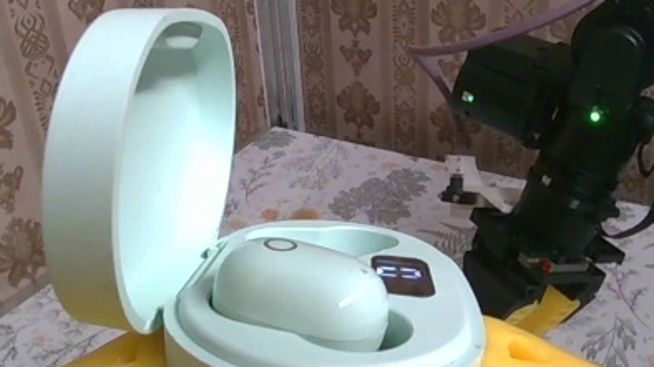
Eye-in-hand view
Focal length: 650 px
[request] Scanning this photo from top to bottom, which of the earbud at (316, 293) or the lid do you reach last? Answer in JSON.
[reply] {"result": "the earbud"}
[request] Starting at the earbud at (316, 293) and applying the offset to the lid twice, on which side of the lid do you land, left or right? Answer in JSON.
[reply] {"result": "left"}
[request] If this photo were printed on thin paper, held up to a light and viewed from the back, on which side would the lid be: right or left? Answer in JSON.
[reply] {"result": "right"}
